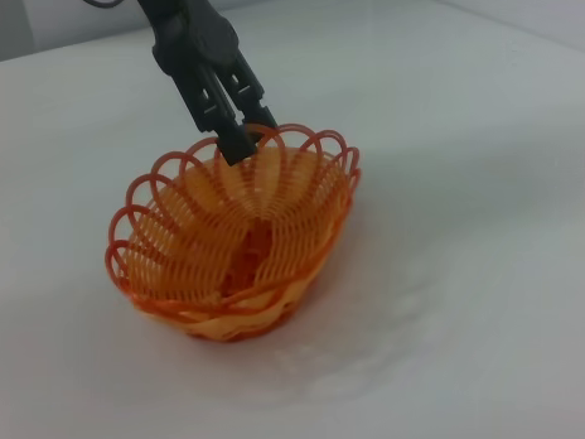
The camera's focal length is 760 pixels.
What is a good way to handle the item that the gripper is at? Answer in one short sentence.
Grip the basket gently by its looped rim so the woven strands don't bend or break.
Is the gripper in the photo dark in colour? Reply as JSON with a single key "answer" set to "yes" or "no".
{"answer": "yes"}
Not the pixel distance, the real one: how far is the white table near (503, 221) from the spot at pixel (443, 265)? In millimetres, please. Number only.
56
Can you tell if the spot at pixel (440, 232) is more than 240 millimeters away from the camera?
Yes.
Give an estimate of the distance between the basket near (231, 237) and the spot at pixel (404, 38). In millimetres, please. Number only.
374
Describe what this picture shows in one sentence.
A black gripper is at the looped rim of an orange woven basket over a plain white surface.
